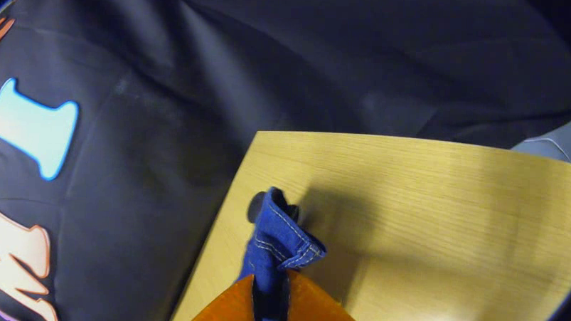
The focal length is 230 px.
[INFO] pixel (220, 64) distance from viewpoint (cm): 35.5
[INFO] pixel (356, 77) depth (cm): 49.0
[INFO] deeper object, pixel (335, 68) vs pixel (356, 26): pixel (335, 68)
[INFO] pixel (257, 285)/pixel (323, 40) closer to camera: pixel (257, 285)
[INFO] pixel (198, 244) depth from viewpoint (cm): 33.0
